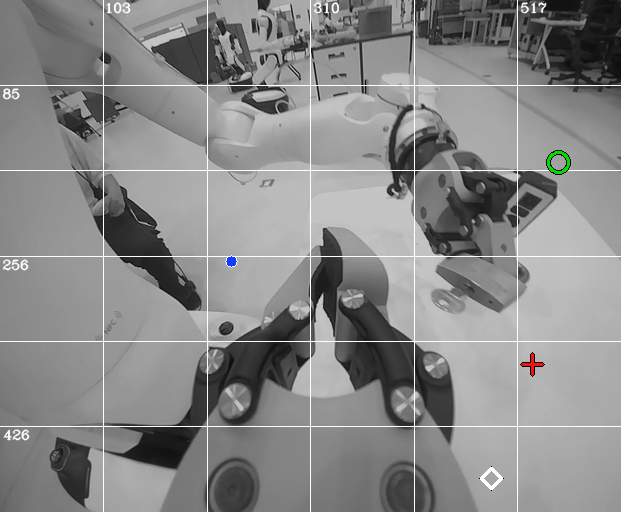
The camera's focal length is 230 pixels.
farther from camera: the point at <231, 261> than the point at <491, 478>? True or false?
true
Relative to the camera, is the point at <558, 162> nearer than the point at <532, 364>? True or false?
false
